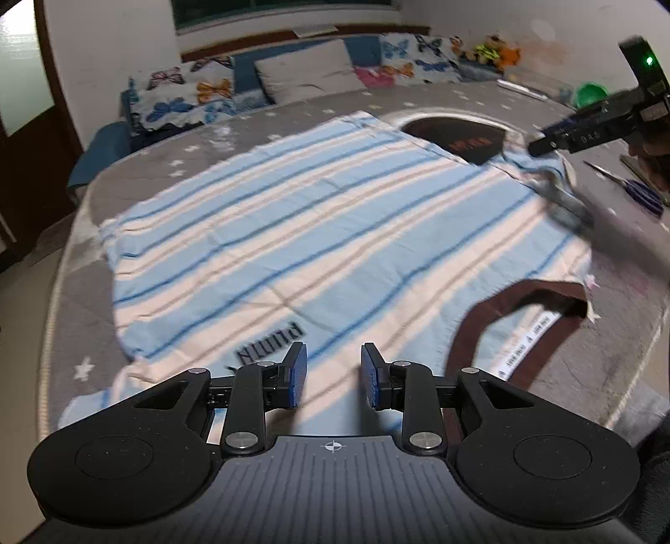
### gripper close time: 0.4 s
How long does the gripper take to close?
The gripper takes 0.4 s to close.

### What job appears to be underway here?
Folding or laying out a shirt

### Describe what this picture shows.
A striped garment in blue and pale pink is spread out on a round surface with a grey, star-patterned cover, with a black two-jawed gripper in the foreground. Another black gripper-like device with a green light comes in from the right, near a pair of scissors. Behind the table is a blue seat with cushions, some of them printed with butterflies.

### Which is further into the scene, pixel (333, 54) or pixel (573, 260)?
Pixel (333, 54).

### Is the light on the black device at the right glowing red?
No, the light on that device is green.

